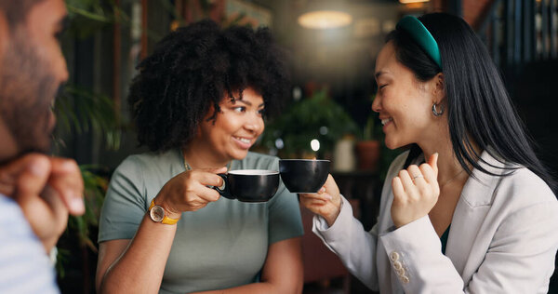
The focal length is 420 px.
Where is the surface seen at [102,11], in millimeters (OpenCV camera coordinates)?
(-1096, -841, 2596)

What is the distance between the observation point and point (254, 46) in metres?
1.39

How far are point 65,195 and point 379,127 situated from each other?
3.56m

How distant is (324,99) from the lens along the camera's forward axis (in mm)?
3904

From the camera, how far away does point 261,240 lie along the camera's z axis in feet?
4.08

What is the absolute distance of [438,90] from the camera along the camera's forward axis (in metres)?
1.07

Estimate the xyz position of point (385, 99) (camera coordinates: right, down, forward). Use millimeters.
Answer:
(277, -125, 1087)

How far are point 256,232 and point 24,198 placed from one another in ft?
3.20

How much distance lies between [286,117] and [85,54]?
7.88ft

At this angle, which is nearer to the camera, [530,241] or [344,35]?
[530,241]

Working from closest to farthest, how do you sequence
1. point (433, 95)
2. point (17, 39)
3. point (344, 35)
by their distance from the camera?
point (17, 39), point (433, 95), point (344, 35)

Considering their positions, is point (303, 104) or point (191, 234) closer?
point (191, 234)

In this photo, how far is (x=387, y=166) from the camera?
3.52 meters

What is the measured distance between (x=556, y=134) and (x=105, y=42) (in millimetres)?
4550

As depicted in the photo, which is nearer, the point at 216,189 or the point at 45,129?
the point at 45,129

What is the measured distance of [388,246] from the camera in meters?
0.95

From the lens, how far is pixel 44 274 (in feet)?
0.95

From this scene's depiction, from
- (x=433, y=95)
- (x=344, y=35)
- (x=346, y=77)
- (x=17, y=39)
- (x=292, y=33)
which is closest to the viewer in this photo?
(x=17, y=39)

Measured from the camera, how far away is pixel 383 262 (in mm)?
1154

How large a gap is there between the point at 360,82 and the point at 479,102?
632 cm

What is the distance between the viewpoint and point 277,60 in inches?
57.3

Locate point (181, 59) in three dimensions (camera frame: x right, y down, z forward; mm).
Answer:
(-299, -270, 1284)

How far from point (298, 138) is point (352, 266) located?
8.11 ft
